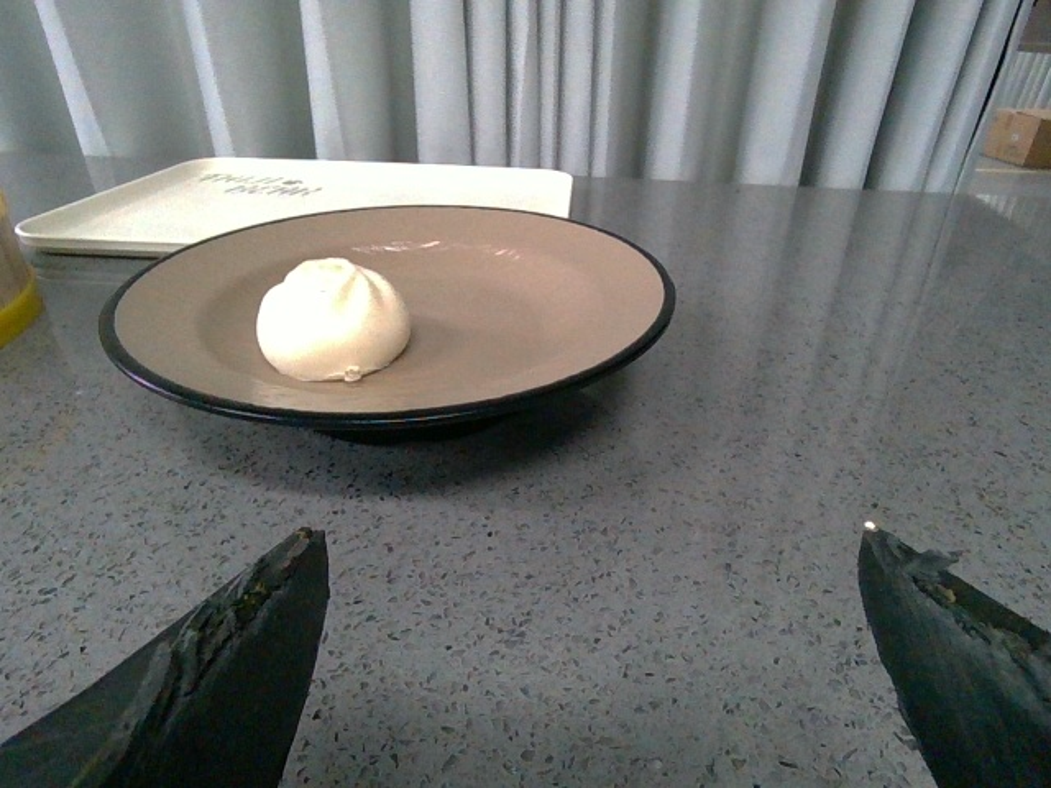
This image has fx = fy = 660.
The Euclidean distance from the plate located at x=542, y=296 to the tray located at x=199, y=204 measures 0.407 m.
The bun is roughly 0.056 m across.
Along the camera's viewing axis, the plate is 0.307 m out.
